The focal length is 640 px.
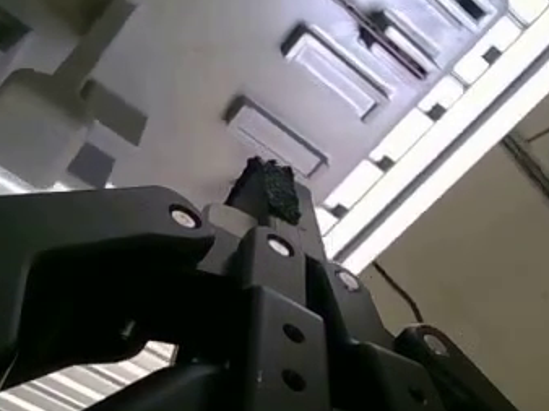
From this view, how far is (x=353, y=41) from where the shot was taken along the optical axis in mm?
321

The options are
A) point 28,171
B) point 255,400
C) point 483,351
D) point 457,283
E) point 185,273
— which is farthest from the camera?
point 483,351

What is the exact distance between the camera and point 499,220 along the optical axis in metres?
1.318

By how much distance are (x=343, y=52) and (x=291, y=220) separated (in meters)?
0.201

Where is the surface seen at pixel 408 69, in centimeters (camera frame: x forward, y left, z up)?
(32.8, -6.7, 6.9)

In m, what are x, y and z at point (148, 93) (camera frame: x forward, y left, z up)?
(0.332, 0.065, 0.058)

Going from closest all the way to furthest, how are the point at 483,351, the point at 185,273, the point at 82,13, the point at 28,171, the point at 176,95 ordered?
1. the point at 185,273
2. the point at 28,171
3. the point at 82,13
4. the point at 176,95
5. the point at 483,351

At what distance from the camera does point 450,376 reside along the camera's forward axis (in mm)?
105

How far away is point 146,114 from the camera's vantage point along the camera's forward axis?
1.107 ft

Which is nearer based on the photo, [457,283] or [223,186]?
[223,186]

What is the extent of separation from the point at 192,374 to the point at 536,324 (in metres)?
1.545

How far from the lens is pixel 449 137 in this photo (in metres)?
0.363

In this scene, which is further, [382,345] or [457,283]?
[457,283]

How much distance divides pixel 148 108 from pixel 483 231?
1116 millimetres

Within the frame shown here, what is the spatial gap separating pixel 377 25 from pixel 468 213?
1.052 metres

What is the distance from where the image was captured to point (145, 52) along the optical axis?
12.62 inches

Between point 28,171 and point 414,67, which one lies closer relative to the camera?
point 28,171

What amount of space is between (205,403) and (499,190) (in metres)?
1.282

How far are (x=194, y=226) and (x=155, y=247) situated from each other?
0.043ft

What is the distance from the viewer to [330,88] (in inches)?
12.84

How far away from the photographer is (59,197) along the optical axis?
0.095 meters

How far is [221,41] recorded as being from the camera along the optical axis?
319mm

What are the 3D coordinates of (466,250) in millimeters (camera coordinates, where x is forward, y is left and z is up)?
(1353, -402, -96)
